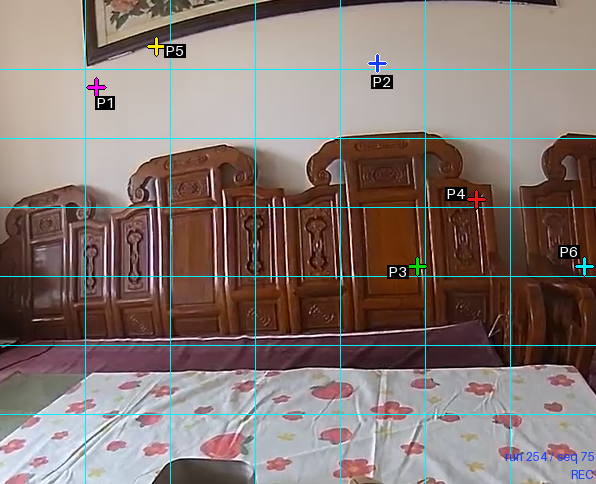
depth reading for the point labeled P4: 5.0 feet
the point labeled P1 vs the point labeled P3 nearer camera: The point labeled P3
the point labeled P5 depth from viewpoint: 5.8 feet
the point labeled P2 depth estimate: 5.3 feet
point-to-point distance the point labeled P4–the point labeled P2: 1.9 feet
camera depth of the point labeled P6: 4.6 feet
